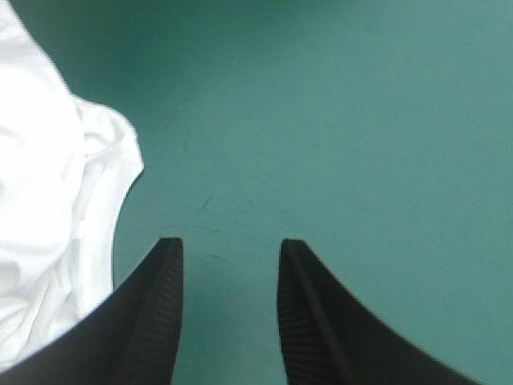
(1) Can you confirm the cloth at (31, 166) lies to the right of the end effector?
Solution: no
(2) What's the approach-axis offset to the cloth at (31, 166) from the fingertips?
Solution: 225mm more.
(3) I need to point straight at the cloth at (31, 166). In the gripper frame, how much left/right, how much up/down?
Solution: Move 149mm to the left and 65mm down.
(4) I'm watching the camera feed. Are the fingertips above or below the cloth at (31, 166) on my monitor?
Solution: The fingertips appear below the cloth at (31, 166) in the camera image.
